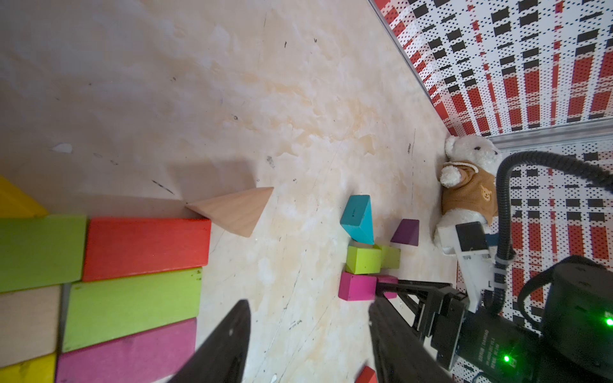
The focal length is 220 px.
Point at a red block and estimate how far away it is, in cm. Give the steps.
Pixel: (145, 248)
Edge pixels: (146, 273), (147, 218)
Apparent span = √((147 - 146)² + (273 - 218)²) = 55 px
Physical span ≈ 2.9 cm
Depth = focal length × physical span / apparent span = 220 × 2.9 / 55 = 11.6 cm
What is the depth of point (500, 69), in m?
0.460
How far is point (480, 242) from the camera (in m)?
0.241
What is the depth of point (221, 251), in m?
0.166
